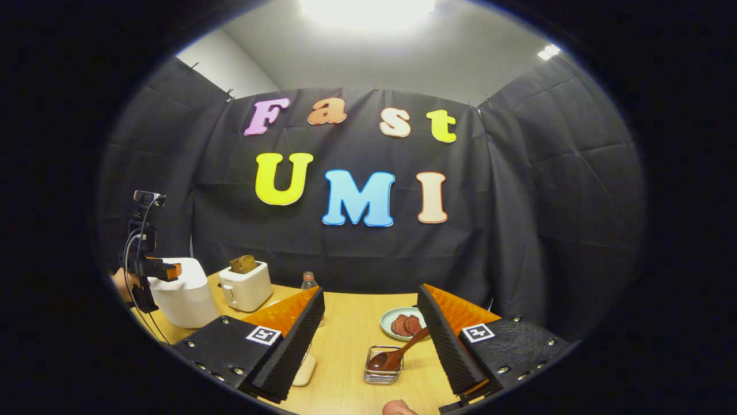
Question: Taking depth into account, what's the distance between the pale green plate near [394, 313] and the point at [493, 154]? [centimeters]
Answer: Roughly 105.8 centimeters.

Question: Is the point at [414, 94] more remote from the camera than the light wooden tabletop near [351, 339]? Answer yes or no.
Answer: Yes.

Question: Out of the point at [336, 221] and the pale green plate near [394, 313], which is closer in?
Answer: The pale green plate near [394, 313].

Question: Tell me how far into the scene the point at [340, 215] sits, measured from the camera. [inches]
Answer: Roughly 35.3 inches.

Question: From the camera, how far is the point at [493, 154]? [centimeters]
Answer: Roughly 85.9 centimeters.

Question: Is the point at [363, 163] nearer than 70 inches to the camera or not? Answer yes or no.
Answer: Yes.

